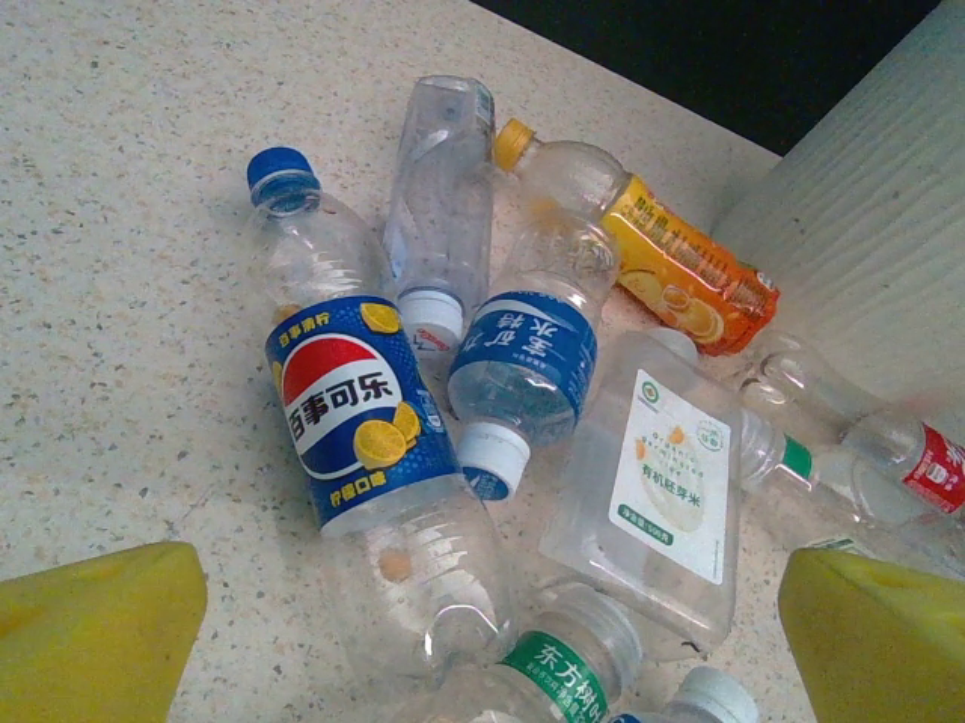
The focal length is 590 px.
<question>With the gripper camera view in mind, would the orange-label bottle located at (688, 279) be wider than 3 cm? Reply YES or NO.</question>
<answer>YES</answer>
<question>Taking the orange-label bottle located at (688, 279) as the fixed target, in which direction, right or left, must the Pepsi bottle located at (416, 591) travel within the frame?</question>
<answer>right</answer>
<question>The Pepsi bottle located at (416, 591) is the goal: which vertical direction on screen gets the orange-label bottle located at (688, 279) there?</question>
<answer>down</answer>
